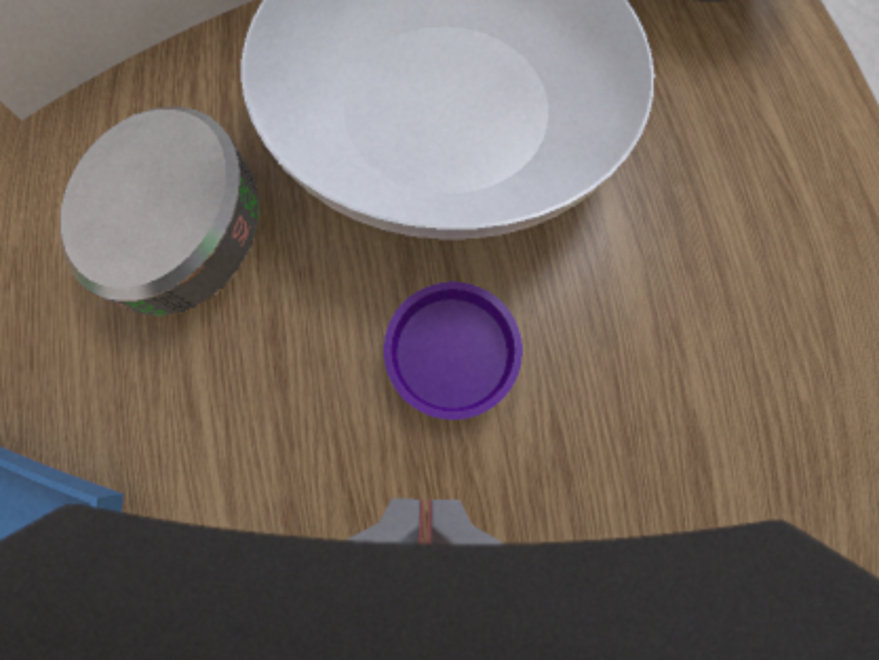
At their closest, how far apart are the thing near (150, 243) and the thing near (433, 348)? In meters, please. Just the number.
0.07
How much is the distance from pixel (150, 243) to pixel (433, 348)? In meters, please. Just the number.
0.11
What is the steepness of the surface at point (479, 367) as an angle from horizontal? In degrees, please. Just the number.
0
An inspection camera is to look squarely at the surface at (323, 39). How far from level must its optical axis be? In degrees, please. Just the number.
48
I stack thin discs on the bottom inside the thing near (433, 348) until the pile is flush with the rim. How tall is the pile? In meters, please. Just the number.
0.01
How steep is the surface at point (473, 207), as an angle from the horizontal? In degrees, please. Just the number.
36
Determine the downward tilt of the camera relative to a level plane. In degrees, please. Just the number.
79
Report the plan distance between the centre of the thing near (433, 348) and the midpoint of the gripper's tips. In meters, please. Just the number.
0.06
